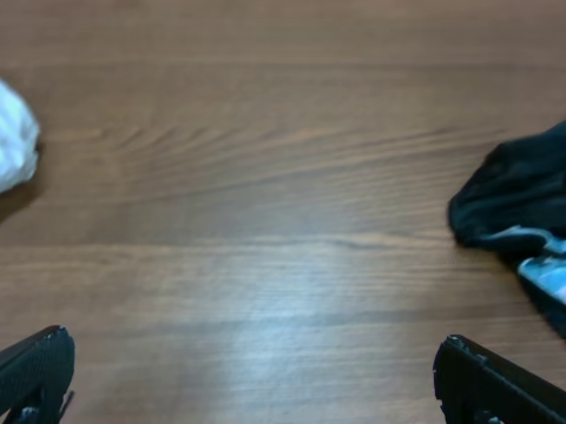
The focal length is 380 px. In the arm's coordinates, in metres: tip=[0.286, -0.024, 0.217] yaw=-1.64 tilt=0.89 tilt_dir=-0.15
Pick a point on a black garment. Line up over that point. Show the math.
Black garment: at (532, 189)
Where the gripper would land: (224, 374)
Gap right in the image ≈ 0.297 m
Gap up in the image ≈ 0.173 m
Image right, in the arm's axes = (cos(yaw), sin(yaw)) = (cos(-1.64), sin(-1.64)) = (-0.069, -0.998)
Image up, in the arm's axes = (-sin(yaw), cos(yaw)) = (0.998, -0.069)
Move = gap right × image right + gap up × image up = 0.297 × (-0.069, -0.998) + 0.173 × (0.998, -0.069) = (0.152, -0.308) m
Target = tip + move = (0.286, -0.024) + (0.152, -0.308) = (0.438, -0.332) m
Distance to move = √(0.152² + (-0.308)²) = 0.343 m
Lined up before moving (within 0.02 m)? 0.343 ≥ 0.02, so no
